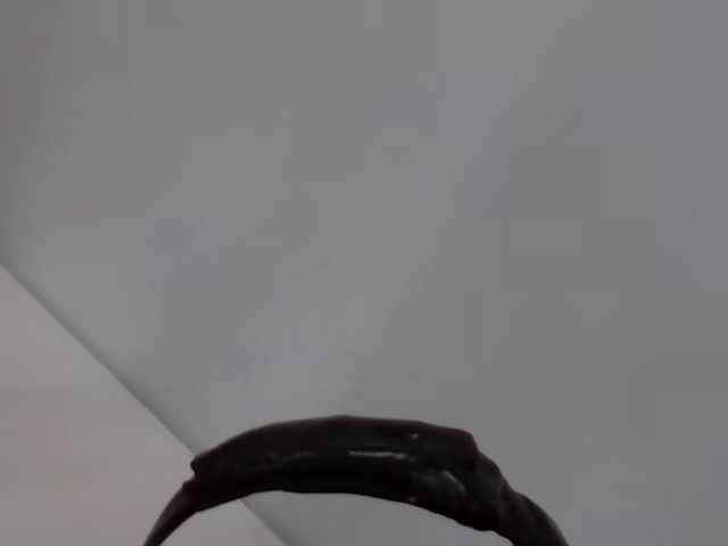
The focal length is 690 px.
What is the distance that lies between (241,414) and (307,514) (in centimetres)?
9.4

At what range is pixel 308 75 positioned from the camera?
528 millimetres

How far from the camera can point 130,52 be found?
62.2 cm

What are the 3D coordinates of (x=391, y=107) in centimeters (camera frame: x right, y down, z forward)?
(1.4, -11.9, 49.2)

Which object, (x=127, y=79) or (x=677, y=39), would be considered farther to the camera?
(x=127, y=79)

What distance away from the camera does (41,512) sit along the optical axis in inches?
16.67

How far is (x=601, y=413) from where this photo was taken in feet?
1.37

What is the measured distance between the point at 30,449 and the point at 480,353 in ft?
1.03

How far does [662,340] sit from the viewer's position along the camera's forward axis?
0.40 metres

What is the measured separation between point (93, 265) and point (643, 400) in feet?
1.58

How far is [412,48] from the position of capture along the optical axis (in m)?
0.49

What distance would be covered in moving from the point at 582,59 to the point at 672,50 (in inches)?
2.00

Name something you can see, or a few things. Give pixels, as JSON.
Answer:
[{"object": "handle", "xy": [352, 462]}]

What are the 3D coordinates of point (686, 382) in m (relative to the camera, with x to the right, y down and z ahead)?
(0.179, 0.061, 0.395)

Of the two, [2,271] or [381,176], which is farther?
[2,271]

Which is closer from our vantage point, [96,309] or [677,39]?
[677,39]

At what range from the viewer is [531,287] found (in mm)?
439

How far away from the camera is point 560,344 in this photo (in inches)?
16.90
